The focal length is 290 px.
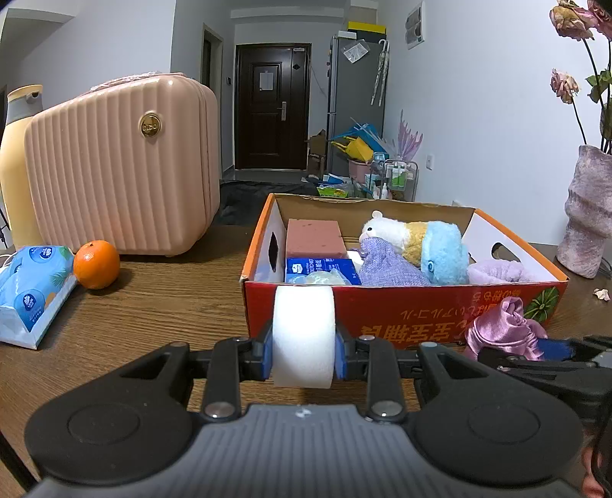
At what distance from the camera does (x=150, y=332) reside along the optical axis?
23.6cm

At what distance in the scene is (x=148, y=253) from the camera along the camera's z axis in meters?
0.340

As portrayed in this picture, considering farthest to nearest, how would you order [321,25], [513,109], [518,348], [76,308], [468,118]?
1. [321,25]
2. [468,118]
3. [513,109]
4. [76,308]
5. [518,348]

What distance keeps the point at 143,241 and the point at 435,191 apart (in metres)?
1.598

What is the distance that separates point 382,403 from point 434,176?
1.741m

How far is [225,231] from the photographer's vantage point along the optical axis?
1.467ft

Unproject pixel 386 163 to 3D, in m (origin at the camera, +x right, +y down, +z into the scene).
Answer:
(0.538, -0.608, 1.763)

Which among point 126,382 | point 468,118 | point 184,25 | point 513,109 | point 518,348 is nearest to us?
point 126,382

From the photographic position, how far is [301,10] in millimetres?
3073

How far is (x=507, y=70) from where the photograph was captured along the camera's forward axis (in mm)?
733

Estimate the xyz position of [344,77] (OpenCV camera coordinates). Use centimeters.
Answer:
(38.4, -173.4, 238.5)

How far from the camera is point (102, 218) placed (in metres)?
0.311

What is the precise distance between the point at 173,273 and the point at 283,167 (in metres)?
4.499

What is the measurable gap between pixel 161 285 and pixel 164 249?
0.054 meters

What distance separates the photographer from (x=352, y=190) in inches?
99.27

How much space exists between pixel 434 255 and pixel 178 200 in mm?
295

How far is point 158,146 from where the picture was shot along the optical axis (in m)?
0.275

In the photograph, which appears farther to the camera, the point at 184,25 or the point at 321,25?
the point at 321,25

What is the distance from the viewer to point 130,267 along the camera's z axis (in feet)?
1.094

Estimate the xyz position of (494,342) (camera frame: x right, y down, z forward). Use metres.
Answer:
(0.141, 0.064, 0.172)

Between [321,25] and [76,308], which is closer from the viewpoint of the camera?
[76,308]

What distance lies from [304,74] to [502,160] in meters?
3.897
